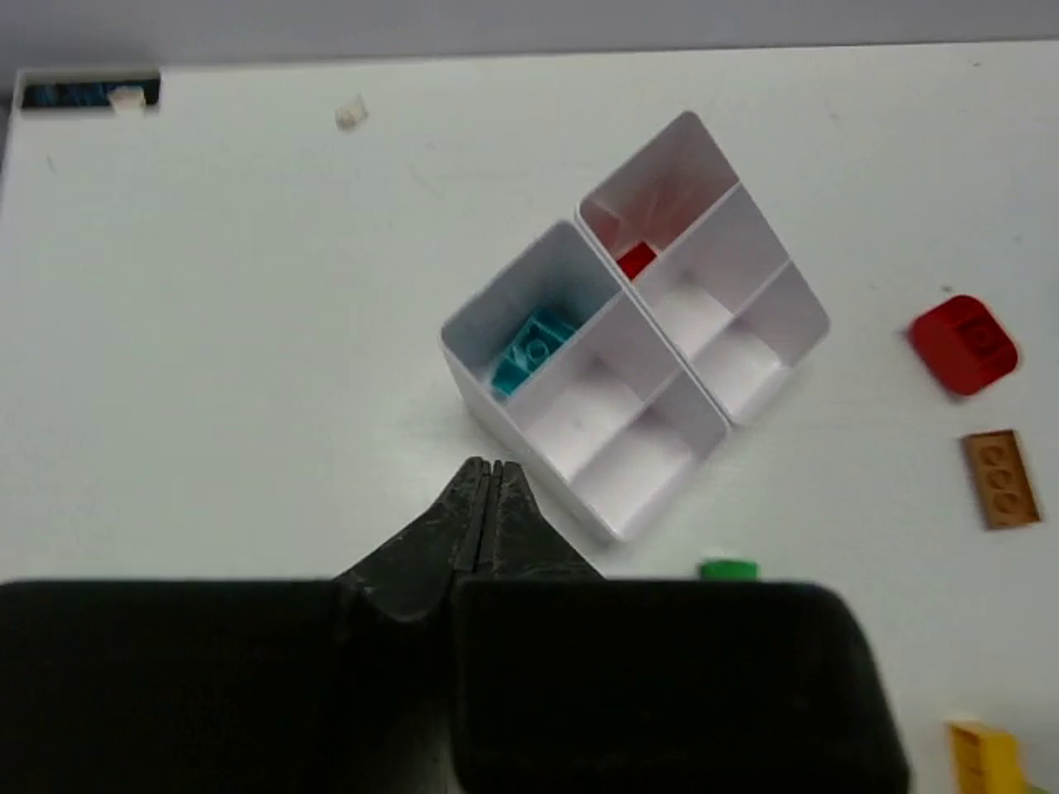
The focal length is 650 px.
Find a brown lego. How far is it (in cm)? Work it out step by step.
Position in the image: (1001, 480)
Opposite edges: (987, 433), (1015, 527)
Span in pixels = sqrt((1015 - 987)^2 + (527 - 433)^2) = 98 px
Real span: about 6.3 cm
Depth = focal length * real span / span in pixels = 650 * 6.3 / 98 = 41.8 cm
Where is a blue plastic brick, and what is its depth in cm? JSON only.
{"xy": [541, 334], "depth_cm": 40.2}
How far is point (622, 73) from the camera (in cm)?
51.8
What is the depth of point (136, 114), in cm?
50.7
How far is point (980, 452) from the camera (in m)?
0.438
